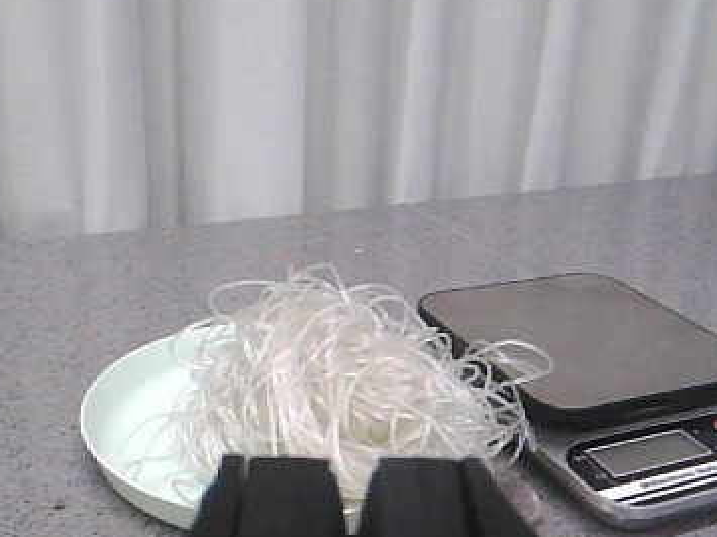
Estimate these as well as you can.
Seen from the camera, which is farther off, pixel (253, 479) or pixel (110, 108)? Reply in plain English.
pixel (110, 108)
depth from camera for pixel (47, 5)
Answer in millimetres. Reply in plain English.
Roughly 697 mm from the viewpoint.
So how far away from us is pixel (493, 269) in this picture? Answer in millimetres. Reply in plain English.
It's about 712 mm away.
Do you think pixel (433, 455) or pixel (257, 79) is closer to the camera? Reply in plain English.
I'd say pixel (433, 455).
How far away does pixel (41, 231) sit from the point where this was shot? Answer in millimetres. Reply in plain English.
It's about 750 mm away.
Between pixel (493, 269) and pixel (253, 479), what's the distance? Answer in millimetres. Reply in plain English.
~616 mm
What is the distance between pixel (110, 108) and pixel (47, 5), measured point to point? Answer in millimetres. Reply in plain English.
Roughly 80 mm.
